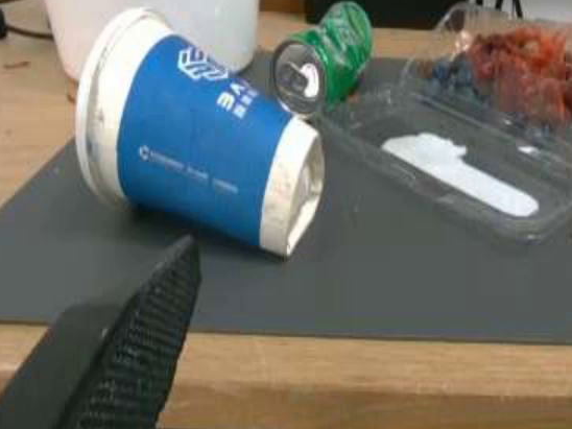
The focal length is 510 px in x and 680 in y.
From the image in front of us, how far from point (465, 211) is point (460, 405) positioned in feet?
0.387

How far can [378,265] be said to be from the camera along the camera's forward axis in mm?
278

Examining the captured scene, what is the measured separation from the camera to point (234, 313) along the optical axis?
0.835 ft

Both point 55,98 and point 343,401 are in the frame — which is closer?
point 343,401

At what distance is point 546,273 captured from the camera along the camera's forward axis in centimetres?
26.6

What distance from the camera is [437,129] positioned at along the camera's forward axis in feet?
1.333

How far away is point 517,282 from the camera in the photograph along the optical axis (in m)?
0.261

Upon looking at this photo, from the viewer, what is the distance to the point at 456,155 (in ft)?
1.246

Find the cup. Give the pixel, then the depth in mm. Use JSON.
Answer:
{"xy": [197, 135], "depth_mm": 271}

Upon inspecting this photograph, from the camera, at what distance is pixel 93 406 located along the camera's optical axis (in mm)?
83

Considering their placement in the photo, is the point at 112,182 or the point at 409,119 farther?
the point at 409,119

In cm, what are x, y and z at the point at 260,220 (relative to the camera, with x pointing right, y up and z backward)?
(-1.2, -0.2, -27.1)

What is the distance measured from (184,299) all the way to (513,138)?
0.332m

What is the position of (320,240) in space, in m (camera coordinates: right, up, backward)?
(0.021, -0.011, -0.297)

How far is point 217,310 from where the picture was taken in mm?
256

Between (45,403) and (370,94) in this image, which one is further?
(370,94)

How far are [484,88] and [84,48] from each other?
13.89 inches

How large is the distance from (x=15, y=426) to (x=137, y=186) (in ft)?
0.718
